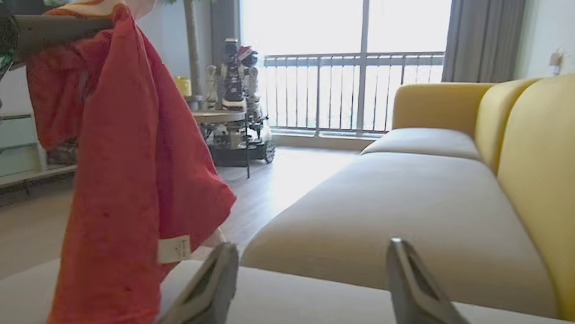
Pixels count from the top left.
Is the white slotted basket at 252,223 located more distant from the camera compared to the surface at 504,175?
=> No white slotted basket in view, so I can't say.
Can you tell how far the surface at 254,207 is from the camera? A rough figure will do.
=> approximately 7 ft
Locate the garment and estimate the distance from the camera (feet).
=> 125,167, 1 ft
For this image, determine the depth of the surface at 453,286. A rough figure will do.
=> approximately 2 ft
